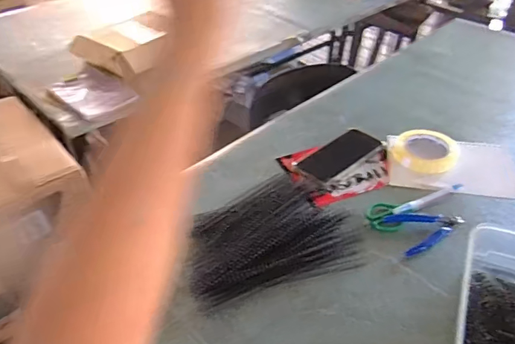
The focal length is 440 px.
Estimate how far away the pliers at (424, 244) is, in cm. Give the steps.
Edge pixels: (382, 223), (463, 223)
Physical size across the view ≈ 12.1 cm
Size in pixels = 463 − 382 = 81 px
Distance from the camera = focal length × physical size / size in pixels = 440 × 12.1 / 81 = 65.7 cm
